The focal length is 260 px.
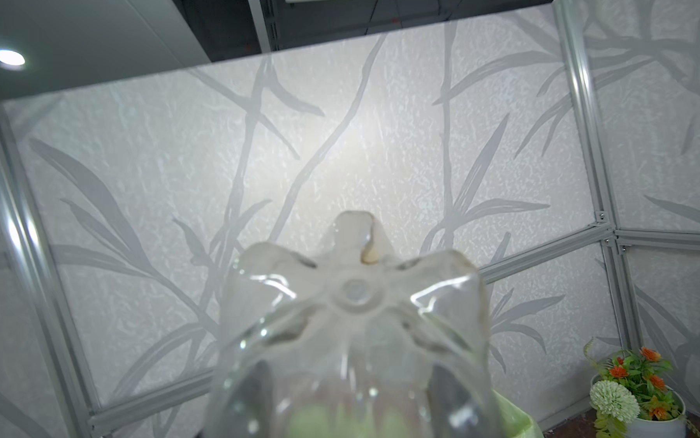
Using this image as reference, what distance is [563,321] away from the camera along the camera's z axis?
2.267ft

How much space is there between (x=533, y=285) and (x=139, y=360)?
0.89m

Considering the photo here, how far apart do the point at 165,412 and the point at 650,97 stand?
1.16 metres

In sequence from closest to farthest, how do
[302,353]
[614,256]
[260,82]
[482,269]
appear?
[302,353], [260,82], [482,269], [614,256]

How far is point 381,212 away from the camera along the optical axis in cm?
59.0

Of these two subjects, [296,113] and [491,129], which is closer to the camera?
[296,113]

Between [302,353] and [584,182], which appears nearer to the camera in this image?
[302,353]

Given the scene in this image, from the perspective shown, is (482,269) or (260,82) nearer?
(260,82)

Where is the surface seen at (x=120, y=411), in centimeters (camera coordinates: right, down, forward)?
(-41.1, 32.2, 47.8)

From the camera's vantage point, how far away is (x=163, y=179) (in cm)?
50.3

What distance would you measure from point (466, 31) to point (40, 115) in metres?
0.87

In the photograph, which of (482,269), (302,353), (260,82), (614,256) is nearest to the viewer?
(302,353)

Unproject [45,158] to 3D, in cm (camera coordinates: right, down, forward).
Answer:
(-54.3, -10.1, 46.5)

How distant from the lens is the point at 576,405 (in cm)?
67.0

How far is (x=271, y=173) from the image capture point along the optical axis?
0.54m

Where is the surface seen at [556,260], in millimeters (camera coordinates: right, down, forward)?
(533, 99, 677)

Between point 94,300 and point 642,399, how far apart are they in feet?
3.40

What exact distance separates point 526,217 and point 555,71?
0.36 meters

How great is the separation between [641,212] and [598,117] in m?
0.23

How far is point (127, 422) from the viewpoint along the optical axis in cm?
48.4

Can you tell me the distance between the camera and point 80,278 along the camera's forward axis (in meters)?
0.48

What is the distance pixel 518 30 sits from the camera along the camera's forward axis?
2.078 feet

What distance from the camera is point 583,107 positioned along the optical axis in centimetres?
65.4
